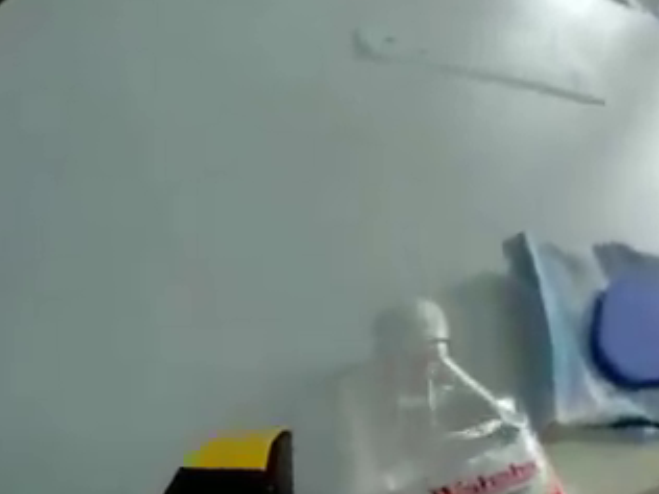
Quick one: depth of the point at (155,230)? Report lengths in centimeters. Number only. 22.3
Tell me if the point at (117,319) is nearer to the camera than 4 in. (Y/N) N
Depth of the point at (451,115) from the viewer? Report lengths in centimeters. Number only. 32.5
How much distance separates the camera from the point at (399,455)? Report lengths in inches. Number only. 6.7
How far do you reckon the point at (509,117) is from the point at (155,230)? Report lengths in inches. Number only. 11.3
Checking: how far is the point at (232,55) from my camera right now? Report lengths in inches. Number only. 13.0
